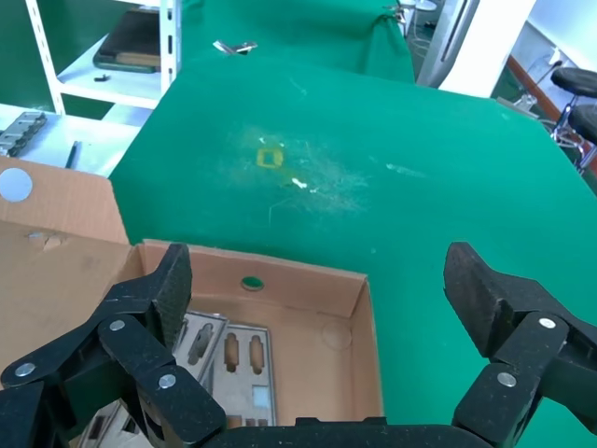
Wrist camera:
### Length of the straight line joining the box wall at pixel [304, 281] and point [402, 80]? A rough figure will do. Reply in plain English.
roughly 98 centimetres

### Out of point [73, 320] and point [205, 130], which is closer in? Reply in plain English.
Point [73, 320], it seems.

### how far away is the box wall at pixel [304, 281] from the camera in this shot
A rough figure will do. Reply in plain English.
About 32 centimetres from the camera.

### Depth-wise, which is further back, point [135, 50] or point [351, 314]? Reply in plain English.
The more distant is point [135, 50].

